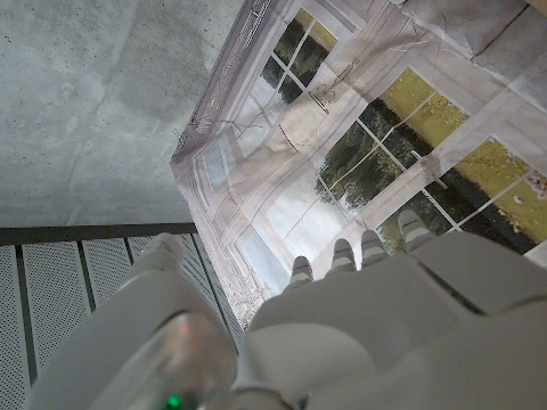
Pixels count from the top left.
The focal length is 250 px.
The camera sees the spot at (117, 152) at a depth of 43.3 in.
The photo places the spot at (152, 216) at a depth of 59.0 in.
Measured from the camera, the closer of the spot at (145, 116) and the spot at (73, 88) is the spot at (73, 88).
